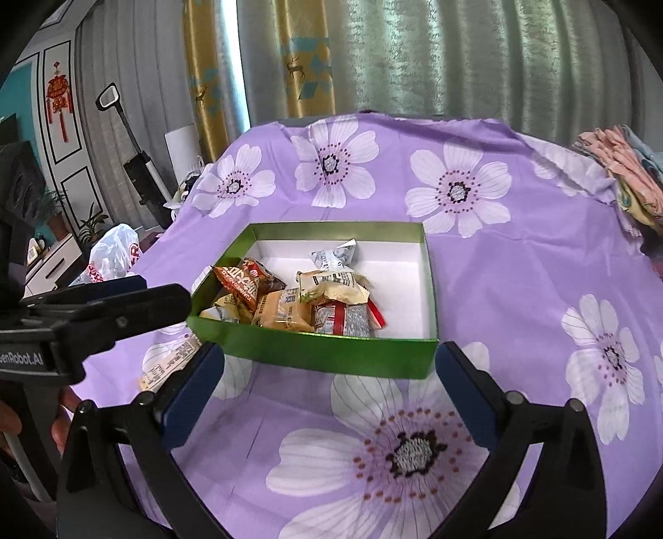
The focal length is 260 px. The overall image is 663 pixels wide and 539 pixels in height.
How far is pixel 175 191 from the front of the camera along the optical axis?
1.33 meters

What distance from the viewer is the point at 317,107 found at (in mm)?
876

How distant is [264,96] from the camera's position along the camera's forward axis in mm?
886

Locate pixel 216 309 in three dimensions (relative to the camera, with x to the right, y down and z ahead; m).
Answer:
(-0.135, 0.045, 0.271)

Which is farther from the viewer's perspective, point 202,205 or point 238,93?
point 238,93

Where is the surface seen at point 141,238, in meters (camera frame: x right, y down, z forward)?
(-1.452, -0.245, 1.525)

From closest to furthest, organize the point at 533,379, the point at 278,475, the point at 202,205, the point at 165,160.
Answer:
the point at 278,475 < the point at 533,379 < the point at 202,205 < the point at 165,160

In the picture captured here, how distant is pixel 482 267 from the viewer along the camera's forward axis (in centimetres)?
34.5

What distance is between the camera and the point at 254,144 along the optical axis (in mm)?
622

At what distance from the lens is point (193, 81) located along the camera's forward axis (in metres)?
0.86

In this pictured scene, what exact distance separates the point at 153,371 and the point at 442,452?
0.33 meters

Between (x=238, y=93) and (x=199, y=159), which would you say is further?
(x=199, y=159)

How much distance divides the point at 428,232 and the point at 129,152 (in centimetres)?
194.6

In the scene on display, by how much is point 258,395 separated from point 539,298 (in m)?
0.39

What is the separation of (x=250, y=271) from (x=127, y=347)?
0.24m

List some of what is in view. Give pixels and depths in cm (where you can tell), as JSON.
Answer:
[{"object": "white plastic bag", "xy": [112, 257]}, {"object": "orange packet", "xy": [243, 284], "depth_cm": 30.1}, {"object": "green box", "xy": [340, 226], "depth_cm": 36.6}]

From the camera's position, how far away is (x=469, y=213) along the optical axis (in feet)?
1.51

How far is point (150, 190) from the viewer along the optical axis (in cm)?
108.7
